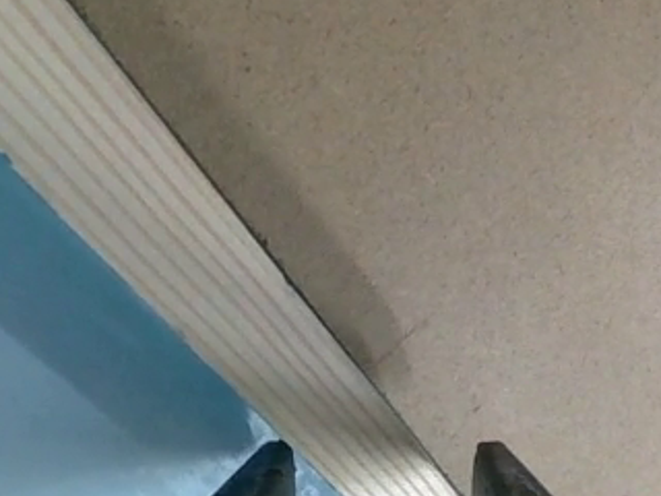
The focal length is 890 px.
In three-dimensional space, how far apart are the spot at (374, 79) and the spot at (432, 383) (mm)? Answer in JSON.
Answer: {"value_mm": 61}
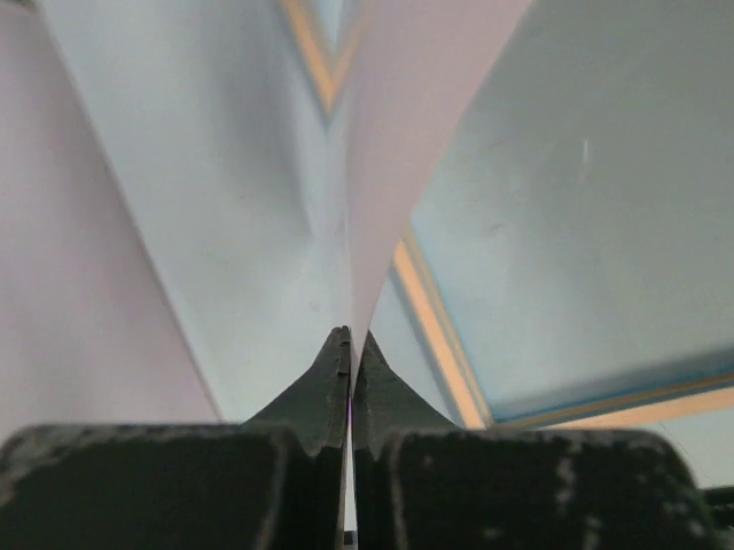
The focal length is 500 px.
In three-dimensional space, how far apart are the spot at (32, 387) and the spot at (241, 265) (mm)? Answer in JSON.
Answer: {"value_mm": 217}
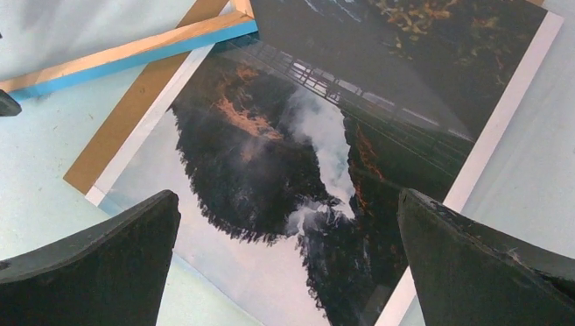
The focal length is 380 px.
In three-dimensional space, how far apart are the spot at (420, 272) and the spot at (77, 3) (mm)? Answer in JSON.
Answer: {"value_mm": 446}
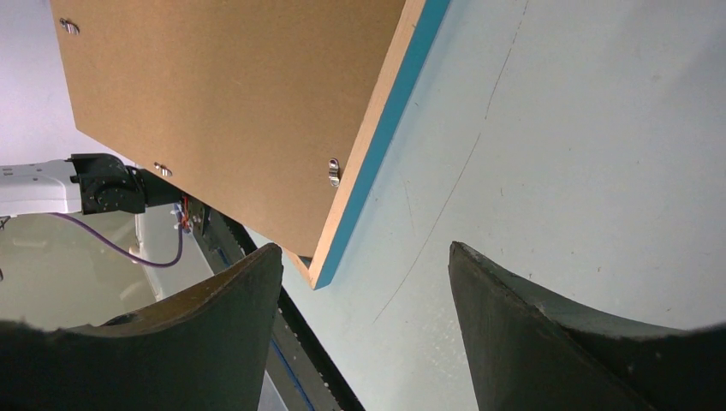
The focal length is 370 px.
In three-dimensional space, how far apart are the spot at (271, 160) and the spot at (181, 129) (mm)? Answer in JSON.
Answer: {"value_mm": 96}
